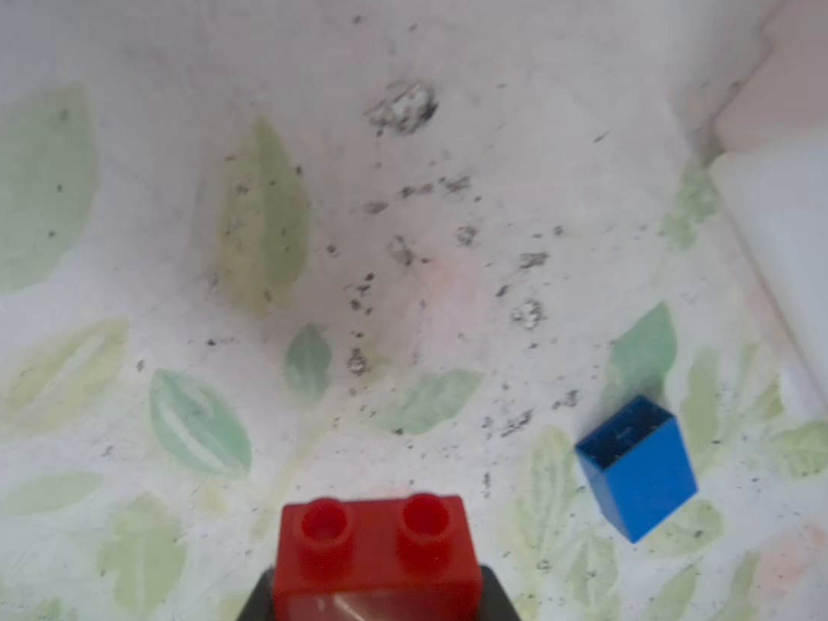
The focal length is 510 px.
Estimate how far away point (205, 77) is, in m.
0.11
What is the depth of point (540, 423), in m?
0.17
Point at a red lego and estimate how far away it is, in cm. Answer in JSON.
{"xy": [378, 574], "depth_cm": 7.4}
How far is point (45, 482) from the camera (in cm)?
12.4
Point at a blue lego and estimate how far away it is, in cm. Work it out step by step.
Location: (631, 453)
Edge pixels: (605, 423), (674, 510)
Span in the image = √((674 − 605)² + (510 − 423)²) = 111 px
True span ≈ 3.8 cm
Distance from the camera = focal length × true span / span in the image = 510 × 3.8 / 111 = 17.5 cm
